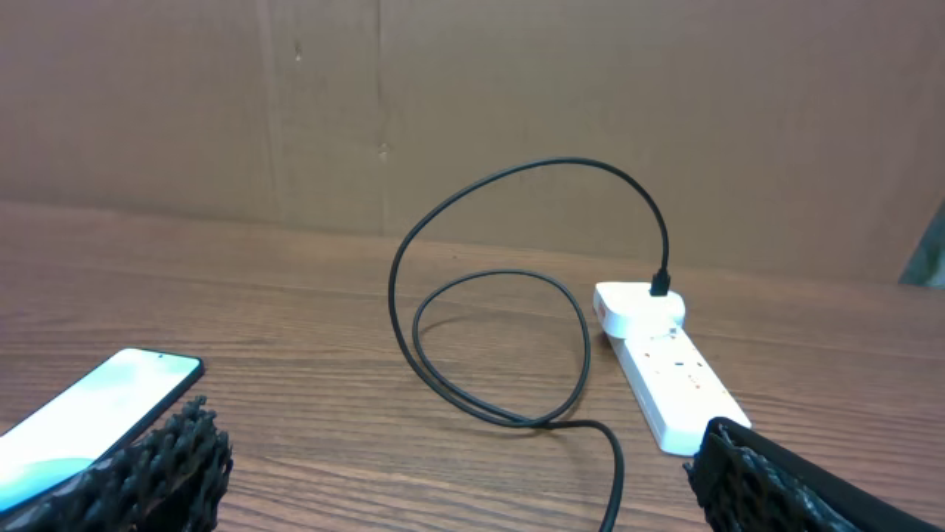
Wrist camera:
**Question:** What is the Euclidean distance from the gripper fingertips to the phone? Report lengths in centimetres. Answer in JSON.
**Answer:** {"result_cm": 34.6}

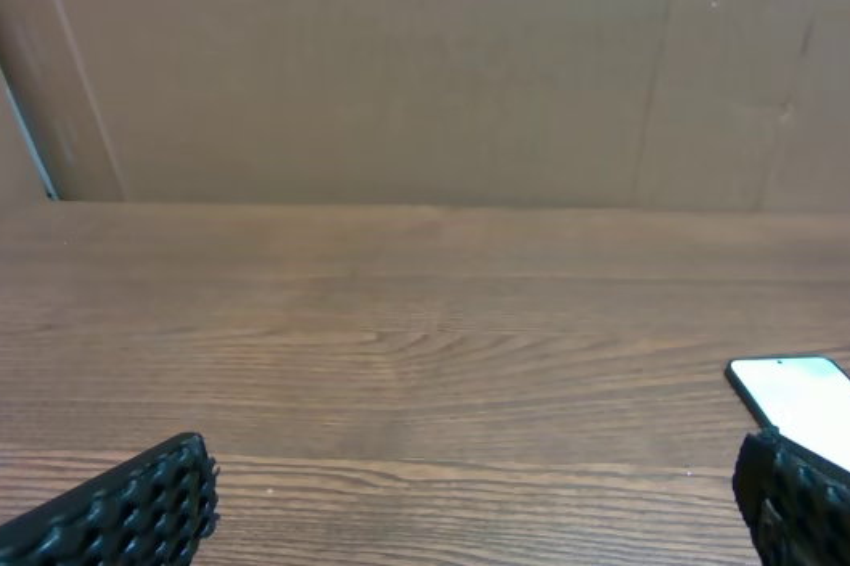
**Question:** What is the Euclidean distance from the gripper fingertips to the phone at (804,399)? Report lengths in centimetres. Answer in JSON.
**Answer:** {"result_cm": 32.3}

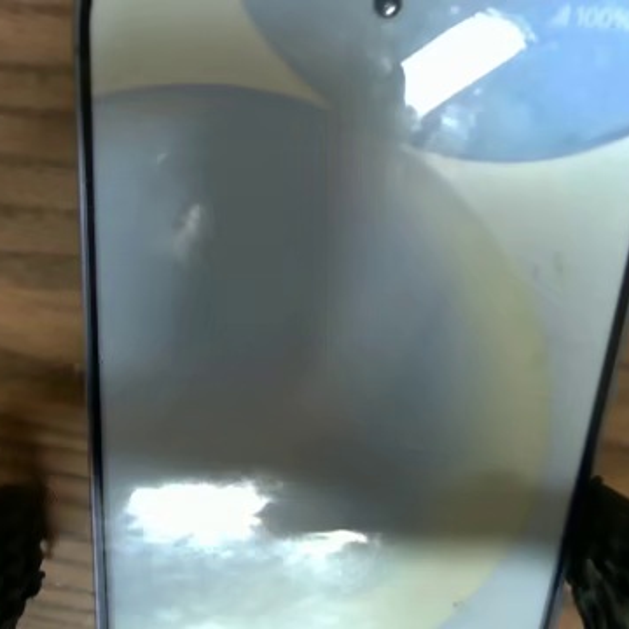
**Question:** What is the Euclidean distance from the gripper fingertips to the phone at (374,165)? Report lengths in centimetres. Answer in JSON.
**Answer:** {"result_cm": 5.9}

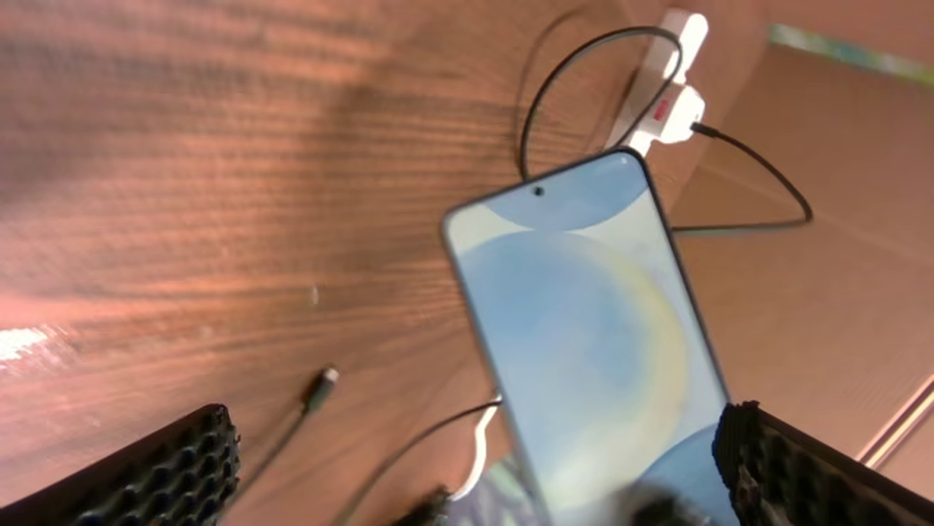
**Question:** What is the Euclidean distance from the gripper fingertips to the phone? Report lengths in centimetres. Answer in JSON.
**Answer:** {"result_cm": 8.0}

